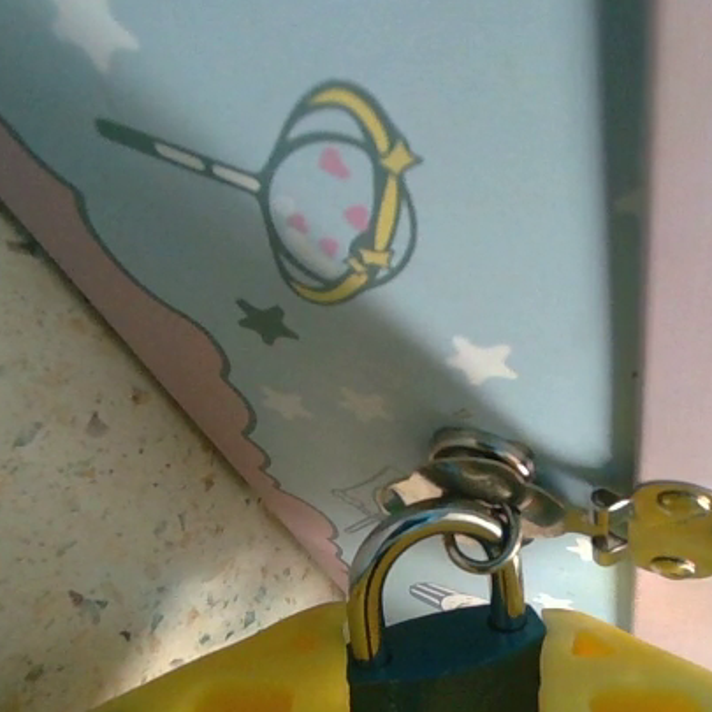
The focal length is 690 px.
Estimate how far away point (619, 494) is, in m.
0.07
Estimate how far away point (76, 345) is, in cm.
7.9
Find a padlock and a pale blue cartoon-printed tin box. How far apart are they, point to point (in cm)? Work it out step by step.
Padlock: at (443, 686), depth ≈ 7.5 cm
Pale blue cartoon-printed tin box: at (338, 211), depth ≈ 5.3 cm
Gap across the image ≈ 4.7 cm
Depth gap = 7.5 − 5.3 = 2.2 cm
Total distance = √(gap across the image² + depth gap²) = √(4.7² + 2.2²) = 5.2 cm
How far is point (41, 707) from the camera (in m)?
0.08
